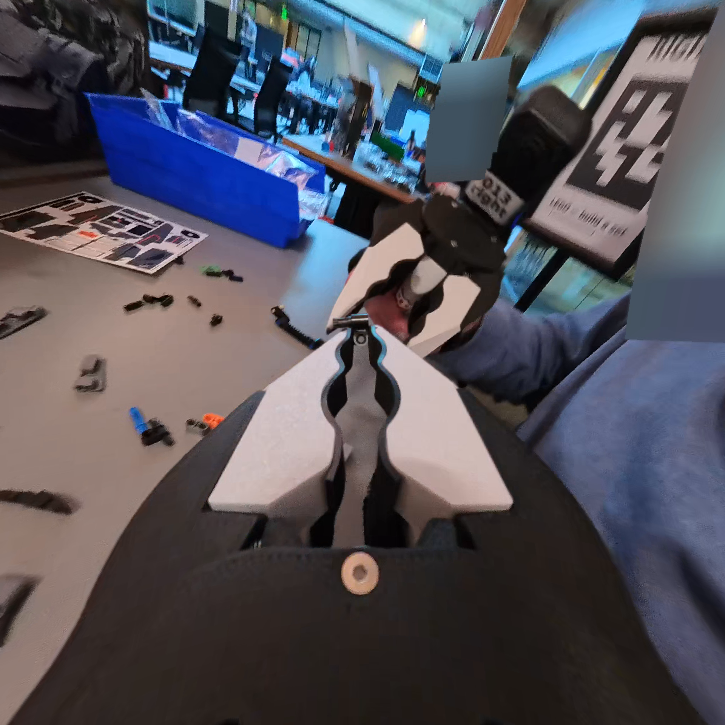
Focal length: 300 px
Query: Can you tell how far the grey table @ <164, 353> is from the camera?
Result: 10.3 inches
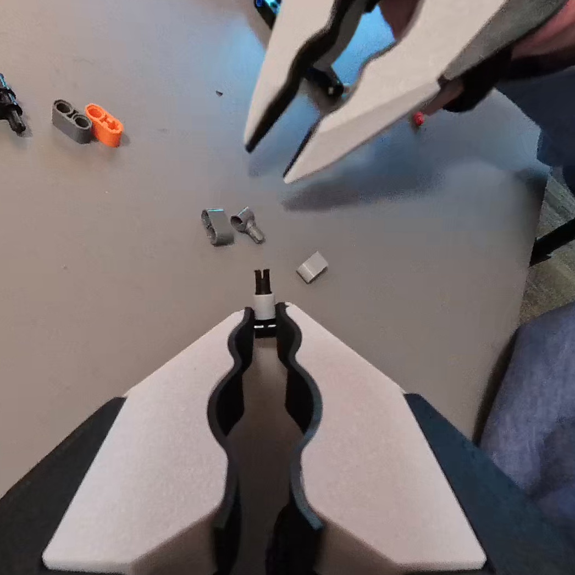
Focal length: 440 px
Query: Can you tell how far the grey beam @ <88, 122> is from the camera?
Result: 7.0 inches
